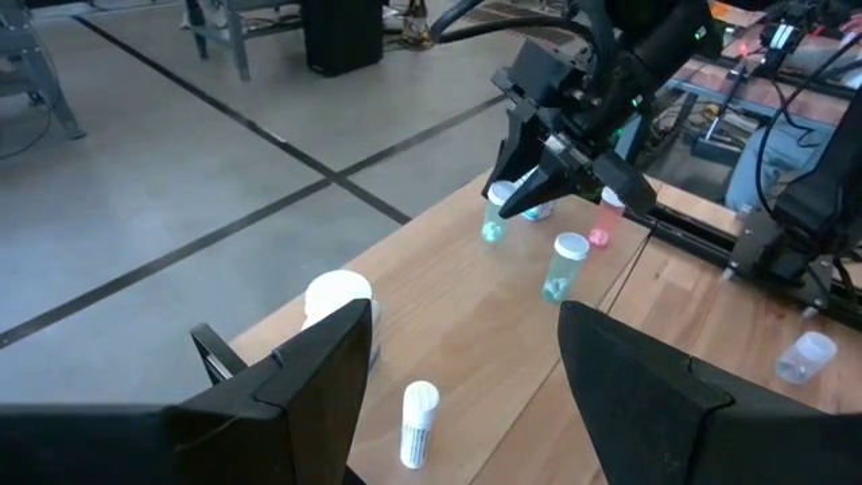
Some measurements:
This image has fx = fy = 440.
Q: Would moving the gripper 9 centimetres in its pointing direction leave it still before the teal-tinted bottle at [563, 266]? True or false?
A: true
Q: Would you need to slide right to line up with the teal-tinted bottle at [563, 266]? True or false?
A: true
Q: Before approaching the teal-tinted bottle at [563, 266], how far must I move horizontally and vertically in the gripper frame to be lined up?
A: 9.4 centimetres right and 8.0 centimetres down
